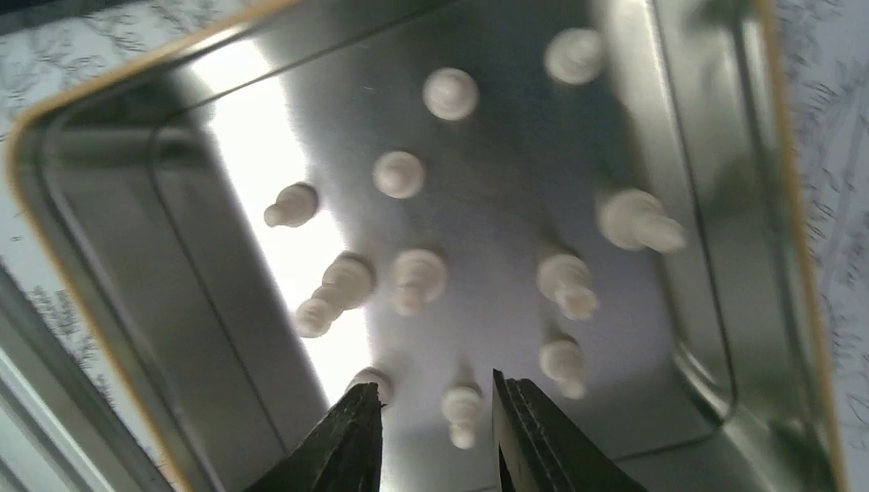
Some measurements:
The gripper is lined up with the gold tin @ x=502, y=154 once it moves 0.7 inches right and 1.4 inches up.
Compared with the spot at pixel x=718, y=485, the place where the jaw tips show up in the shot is higher.
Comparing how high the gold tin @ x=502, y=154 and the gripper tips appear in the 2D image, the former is higher.
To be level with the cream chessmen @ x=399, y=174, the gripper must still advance 2.8 inches.
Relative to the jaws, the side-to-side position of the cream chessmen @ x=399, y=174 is 0.6 inches left.
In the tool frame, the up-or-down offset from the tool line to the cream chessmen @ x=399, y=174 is 1.2 inches up.
